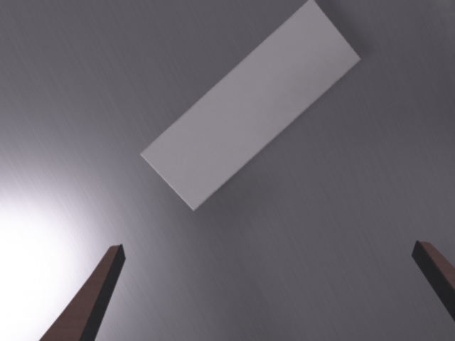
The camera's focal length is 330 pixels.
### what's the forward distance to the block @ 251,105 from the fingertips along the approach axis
11.2 centimeters

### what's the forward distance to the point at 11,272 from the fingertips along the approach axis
7.7 centimeters

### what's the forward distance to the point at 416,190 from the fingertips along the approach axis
12.0 centimeters

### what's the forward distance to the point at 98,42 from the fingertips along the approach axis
14.3 centimeters

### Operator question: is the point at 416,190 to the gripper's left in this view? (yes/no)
No

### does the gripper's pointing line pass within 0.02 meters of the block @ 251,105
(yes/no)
Yes

